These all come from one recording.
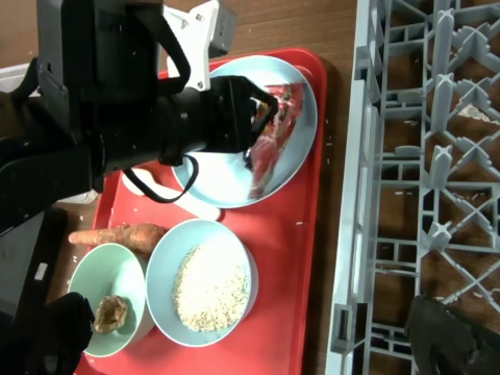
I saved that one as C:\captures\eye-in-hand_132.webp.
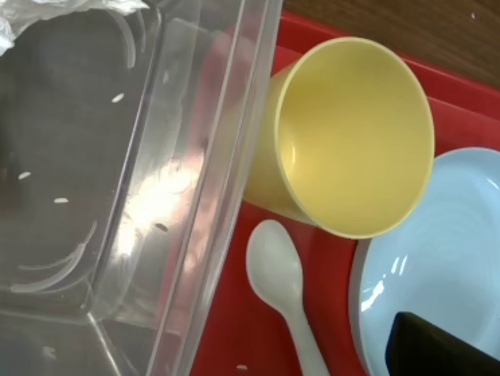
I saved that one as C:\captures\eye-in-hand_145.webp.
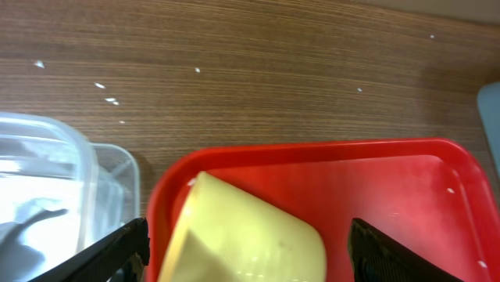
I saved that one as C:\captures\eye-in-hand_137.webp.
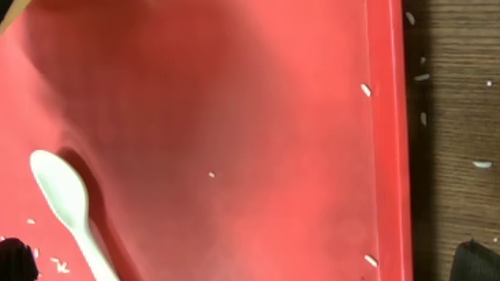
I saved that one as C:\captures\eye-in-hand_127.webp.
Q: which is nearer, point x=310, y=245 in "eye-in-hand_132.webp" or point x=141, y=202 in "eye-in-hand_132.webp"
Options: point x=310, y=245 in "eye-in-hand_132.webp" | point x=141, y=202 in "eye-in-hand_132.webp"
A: point x=310, y=245 in "eye-in-hand_132.webp"
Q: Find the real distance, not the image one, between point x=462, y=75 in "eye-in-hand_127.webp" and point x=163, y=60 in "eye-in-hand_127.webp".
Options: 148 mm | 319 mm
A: 148 mm
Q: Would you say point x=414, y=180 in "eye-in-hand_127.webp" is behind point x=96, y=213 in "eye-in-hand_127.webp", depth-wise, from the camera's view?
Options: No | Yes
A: No
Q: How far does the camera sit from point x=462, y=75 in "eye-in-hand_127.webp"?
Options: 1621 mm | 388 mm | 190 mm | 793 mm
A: 190 mm
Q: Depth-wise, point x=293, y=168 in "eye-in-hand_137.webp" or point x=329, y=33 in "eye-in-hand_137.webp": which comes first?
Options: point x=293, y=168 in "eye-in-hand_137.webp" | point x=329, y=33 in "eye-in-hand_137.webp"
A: point x=293, y=168 in "eye-in-hand_137.webp"
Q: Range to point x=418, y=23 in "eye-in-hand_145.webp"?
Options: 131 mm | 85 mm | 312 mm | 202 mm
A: 312 mm
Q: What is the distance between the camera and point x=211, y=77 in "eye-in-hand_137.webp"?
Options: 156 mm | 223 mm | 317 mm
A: 223 mm
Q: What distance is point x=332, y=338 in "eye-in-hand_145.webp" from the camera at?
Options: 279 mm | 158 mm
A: 279 mm
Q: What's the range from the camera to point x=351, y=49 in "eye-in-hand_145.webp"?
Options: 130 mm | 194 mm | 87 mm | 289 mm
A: 194 mm
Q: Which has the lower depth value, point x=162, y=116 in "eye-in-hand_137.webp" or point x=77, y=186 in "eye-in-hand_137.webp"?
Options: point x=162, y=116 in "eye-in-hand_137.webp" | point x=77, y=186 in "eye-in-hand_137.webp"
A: point x=77, y=186 in "eye-in-hand_137.webp"
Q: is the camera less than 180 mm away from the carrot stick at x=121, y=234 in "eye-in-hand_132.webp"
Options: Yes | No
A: No
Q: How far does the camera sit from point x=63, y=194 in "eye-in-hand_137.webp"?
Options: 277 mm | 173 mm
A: 173 mm
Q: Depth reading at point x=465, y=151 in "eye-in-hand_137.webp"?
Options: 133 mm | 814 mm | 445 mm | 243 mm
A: 243 mm
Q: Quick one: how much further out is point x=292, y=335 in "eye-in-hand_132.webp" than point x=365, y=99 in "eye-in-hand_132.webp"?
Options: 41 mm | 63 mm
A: 63 mm
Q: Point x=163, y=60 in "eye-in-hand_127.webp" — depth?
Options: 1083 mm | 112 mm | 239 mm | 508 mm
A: 239 mm
